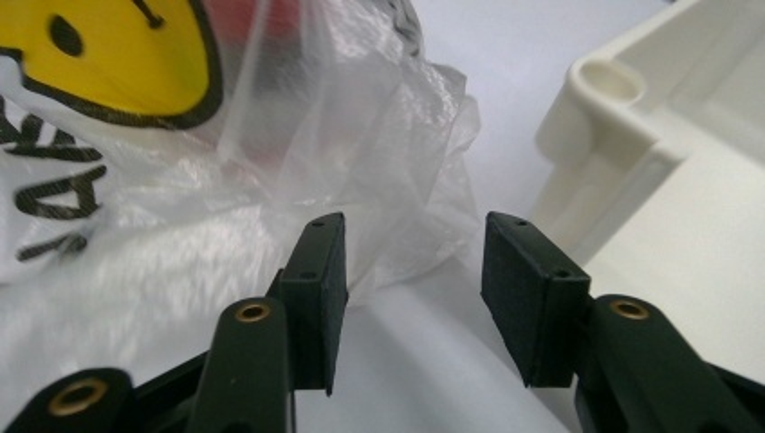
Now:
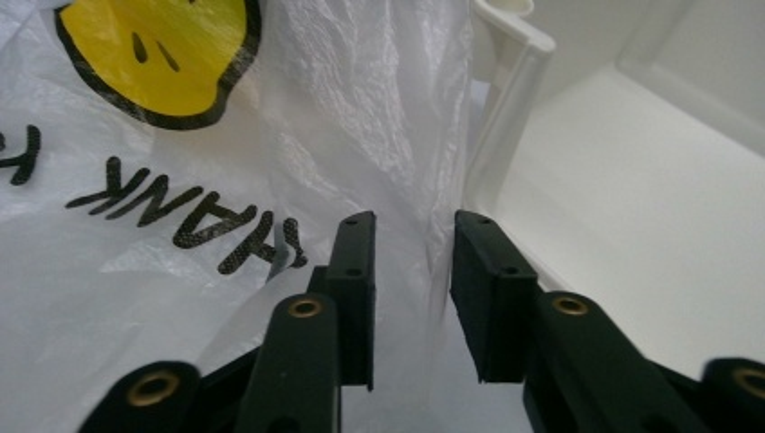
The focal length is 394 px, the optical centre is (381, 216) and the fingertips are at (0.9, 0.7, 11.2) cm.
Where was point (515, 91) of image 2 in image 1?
[629, 194]
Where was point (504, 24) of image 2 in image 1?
[610, 116]
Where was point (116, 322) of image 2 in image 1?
out of view
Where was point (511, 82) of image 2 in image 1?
[626, 185]
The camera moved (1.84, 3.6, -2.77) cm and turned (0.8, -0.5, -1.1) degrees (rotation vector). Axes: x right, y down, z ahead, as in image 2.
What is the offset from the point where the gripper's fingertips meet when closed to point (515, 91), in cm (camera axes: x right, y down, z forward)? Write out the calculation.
In image 1: (629, 194)
Lens distortion: small
Corrected for the turn = (629, 194) rotated by (-0.8, 0.5, 1.1) degrees = (634, 204)
Disparity in x = 634 - 515 = 119 px
Pixels from centre = 634 - 381 = 253 px
Depth = (focal length * move right - pixels from centre * move ahead) / disparity = (394 * 1.84 - 253 * (-2.77)) / 119 = (724.96 - (-700.81)) / 119 = 1425.77 / 119 = 12.0 cm
Right of the camera = (x - centre x) * depth / focal length = (515 - 381) * 12.0 / 394 = 4.1 cm
Down from the camera = (y - centre y) * depth / focal length = (91 - 216) * 12.0 / 394 = -3.8 cm
Offset = (right, down, depth) - fingertips = (4.1, -3.8, 12.0) - (0.9, 0.7, 11.2) = (3.2, -4.5, 0.8) cm
Is that point where the fingertips would close? no
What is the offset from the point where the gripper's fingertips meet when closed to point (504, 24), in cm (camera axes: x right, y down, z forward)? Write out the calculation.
In image 1: (610, 116)
Lens distortion: small
Corrected for the turn = (610, 116) rotated by (-0.8, 0.5, 1.1) degrees = (616, 126)
Disparity in x = 616 - 504 = 112 px
Pixels from centre = 616 - 381 = 235 px
Depth = (focal length * move right - pixels from centre * move ahead) / disparity = (394 * 1.84 - 235 * (-2.77)) / 112 = (724.96 - (-650.95)) / 112 = 1375.91 / 112 = 12.3 cm
Right of the camera = (x - centre x) * depth / focal length = (504 - 381) * 12.3 / 394 = 3.8 cm
Down from the camera = (y - centre y) * depth / focal length = (24 - 216) * 12.3 / 394 = -6.0 cm
Offset = (right, down, depth) - fingertips = (3.8, -6.0, 12.3) - (0.9, 0.7, 11.2) = (2.9, -6.7, 1.1) cm
Is that point where the fingertips would close? no
